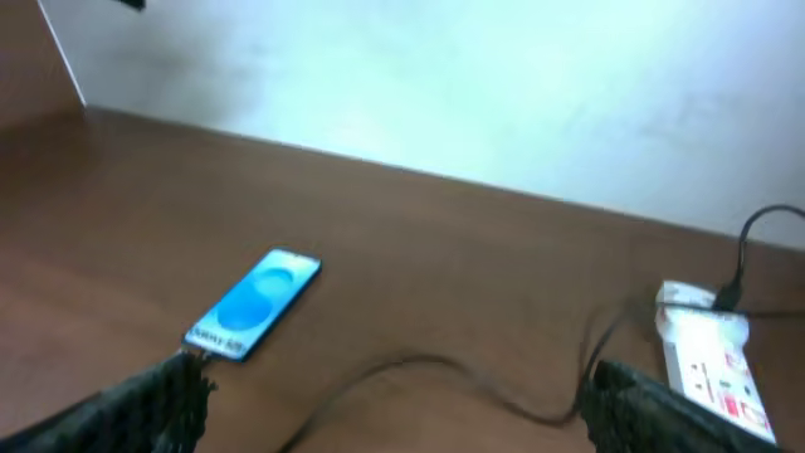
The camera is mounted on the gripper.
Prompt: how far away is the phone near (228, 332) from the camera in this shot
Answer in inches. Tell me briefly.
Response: The depth of the phone near (228, 332) is 16.1 in.

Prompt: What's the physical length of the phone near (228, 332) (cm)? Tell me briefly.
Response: At its longest, the phone near (228, 332) measures roughly 15.4 cm.

